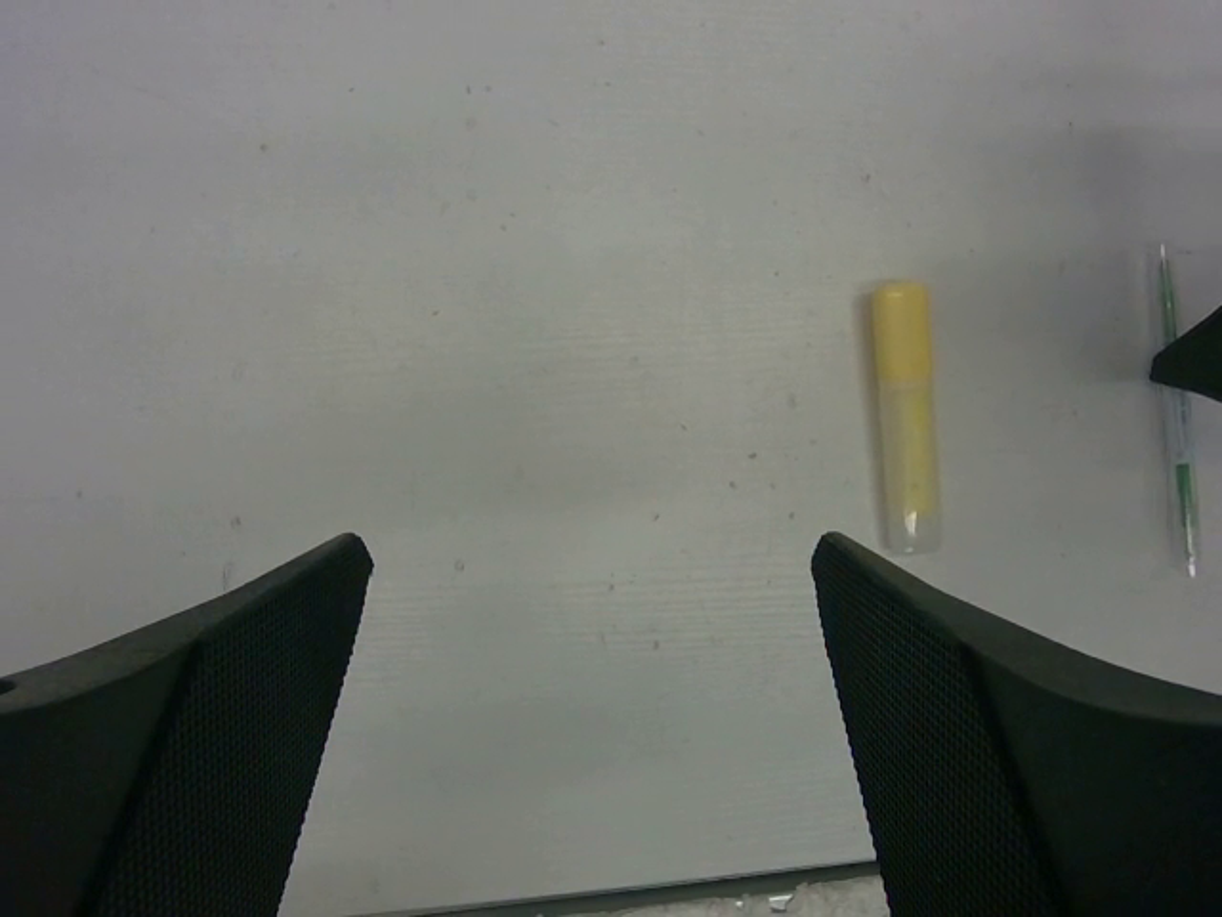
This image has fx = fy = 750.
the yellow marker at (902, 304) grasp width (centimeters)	2.3
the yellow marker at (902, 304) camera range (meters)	0.316
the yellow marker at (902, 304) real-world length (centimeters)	11.8
